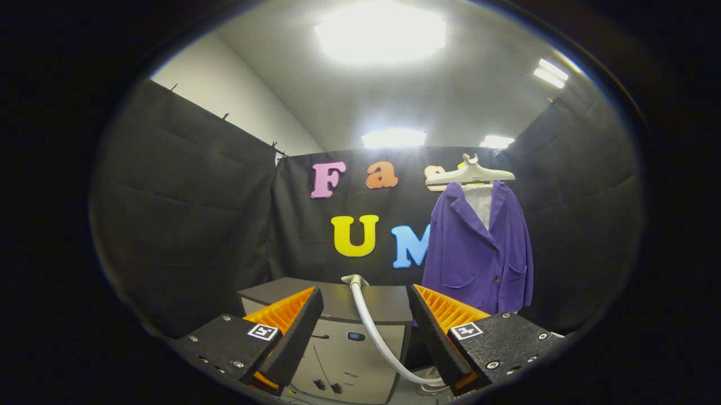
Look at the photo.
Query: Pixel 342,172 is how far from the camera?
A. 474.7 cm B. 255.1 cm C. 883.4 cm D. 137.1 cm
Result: D.
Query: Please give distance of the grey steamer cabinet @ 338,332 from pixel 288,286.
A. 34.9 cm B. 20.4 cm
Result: A.
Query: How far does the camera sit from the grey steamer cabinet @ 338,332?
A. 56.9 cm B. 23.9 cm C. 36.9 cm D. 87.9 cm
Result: C.
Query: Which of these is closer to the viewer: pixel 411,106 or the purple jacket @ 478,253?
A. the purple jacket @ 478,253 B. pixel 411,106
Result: A.
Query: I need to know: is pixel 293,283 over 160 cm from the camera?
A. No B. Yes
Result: A.
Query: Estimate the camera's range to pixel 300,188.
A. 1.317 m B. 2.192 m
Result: A.
